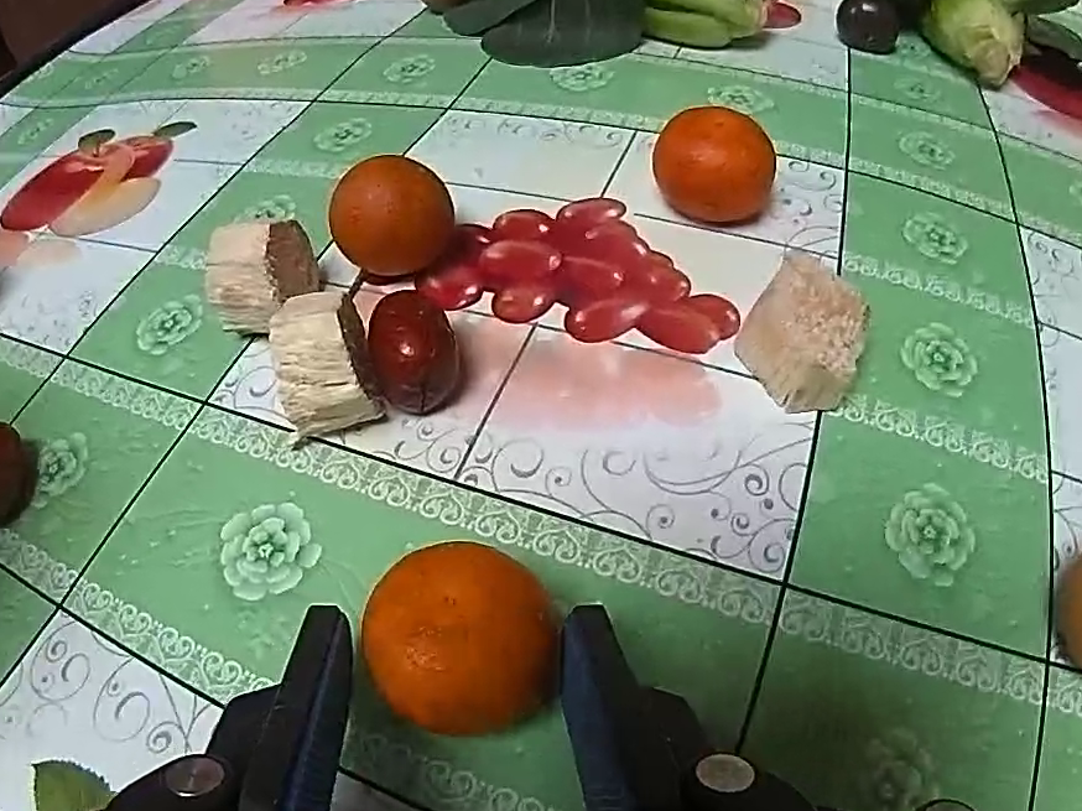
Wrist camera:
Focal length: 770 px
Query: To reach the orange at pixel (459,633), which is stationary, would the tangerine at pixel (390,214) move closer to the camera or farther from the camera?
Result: Closer
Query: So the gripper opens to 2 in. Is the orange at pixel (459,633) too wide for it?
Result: No
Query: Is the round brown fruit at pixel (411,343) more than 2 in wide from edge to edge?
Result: No
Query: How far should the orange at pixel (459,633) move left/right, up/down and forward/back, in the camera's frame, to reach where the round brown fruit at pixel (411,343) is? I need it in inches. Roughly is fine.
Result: 0 in to the left, 2 in up and 2 in forward
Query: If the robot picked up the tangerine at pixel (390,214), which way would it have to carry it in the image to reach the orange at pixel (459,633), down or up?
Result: Down
